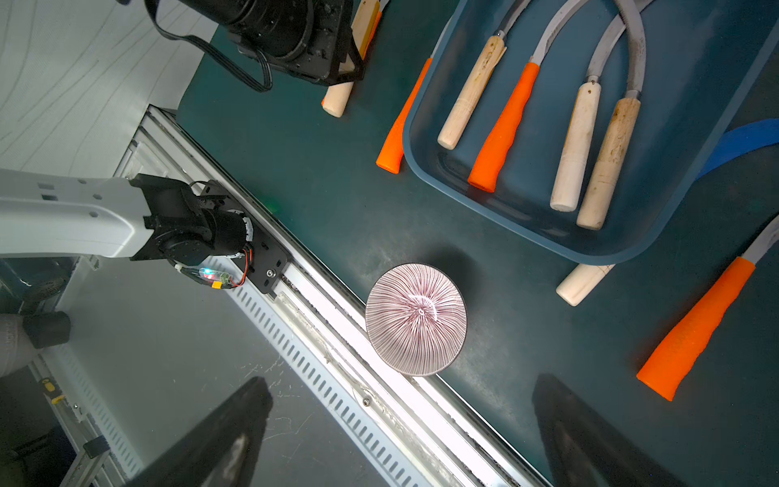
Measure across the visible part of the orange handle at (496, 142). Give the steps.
Actual span ≈ 14.3 cm
Opposite edges: (479, 188), (528, 63)
Span in pixels = √((528 − 479)² + (188 − 63)²) = 134 px
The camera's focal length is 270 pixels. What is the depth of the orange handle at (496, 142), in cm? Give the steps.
Depth = focal length × actual span / span in pixels = 270 × 14.3 / 134 = 28.8 cm
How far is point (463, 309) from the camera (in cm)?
28.4
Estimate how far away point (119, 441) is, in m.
0.498
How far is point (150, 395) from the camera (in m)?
0.481
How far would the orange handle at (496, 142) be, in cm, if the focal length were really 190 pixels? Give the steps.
Depth = focal length × actual span / span in pixels = 190 × 14.3 / 134 = 20.3 cm
